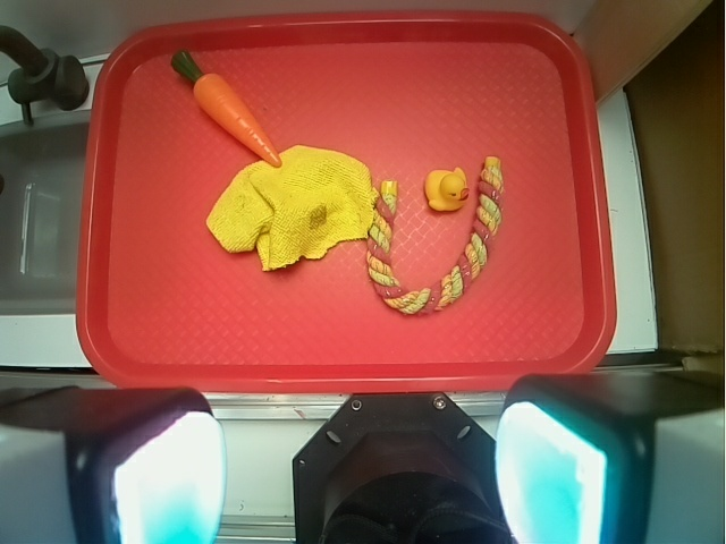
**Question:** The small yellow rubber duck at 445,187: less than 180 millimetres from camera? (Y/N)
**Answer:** N

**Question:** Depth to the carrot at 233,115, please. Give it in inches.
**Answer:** 11.2 inches or so.

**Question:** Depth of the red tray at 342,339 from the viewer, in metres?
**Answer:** 0.280 metres or so.

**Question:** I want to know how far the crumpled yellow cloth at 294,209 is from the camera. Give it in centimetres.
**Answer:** I'd say 27.0 centimetres.

